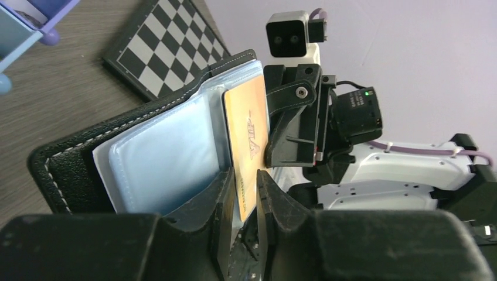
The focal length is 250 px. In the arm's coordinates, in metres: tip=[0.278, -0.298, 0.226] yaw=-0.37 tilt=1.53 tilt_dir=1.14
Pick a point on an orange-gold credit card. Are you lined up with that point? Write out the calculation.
Orange-gold credit card: pixel (245, 108)
Where the gripper would land, going straight down: (60, 230)
Gap right in the image: about -0.017 m, after correcting for the viewing angle (in raw pixels, the point is right of the landing spot)
Gap up in the image: about 0.032 m
Image right, in the arm's axes = (cos(yaw), sin(yaw)) = (cos(-0.37), sin(-0.37)) = (0.932, -0.362)
Image up, in the arm's axes = (-sin(yaw), cos(yaw)) = (0.362, 0.932)
Move = gap right * image right + gap up * image up = -0.017 * (0.932, -0.362) + 0.032 * (0.362, 0.932) = (-0.004, 0.036) m
Goal = tip + move = (0.278, -0.298) + (-0.004, 0.036) = (0.274, -0.262) m
Length of the move = sqrt((-0.004)^2 + 0.036^2) = 0.036 m
Lined up (within 0.02 m)? 0.036 >= 0.02, so no
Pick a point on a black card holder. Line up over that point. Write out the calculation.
Black card holder: pixel (61, 165)
Where the gripper would land, going straight down: (60, 230)
Gap right in the image: about -0.084 m
Gap up in the image: about -0.034 m, after correcting for the viewing angle (in raw pixels, the point is above the landing spot)
Image right, in the arm's axes = (cos(yaw), sin(yaw)) = (cos(-0.37), sin(-0.37)) = (0.932, -0.362)
Image up, in the arm's axes = (-sin(yaw), cos(yaw)) = (0.362, 0.932)
Move = gap right * image right + gap up * image up = -0.084 * (0.932, -0.362) + (-0.034) * (0.362, 0.932) = (-0.091, -0.001) m
Goal = tip + move = (0.278, -0.298) + (-0.091, -0.001) = (0.187, -0.299) m
Length of the move = sqrt((-0.091)^2 + (-0.001)^2) = 0.091 m
Lined up to begin with (within 0.02 m)? 0.091 >= 0.02, so no
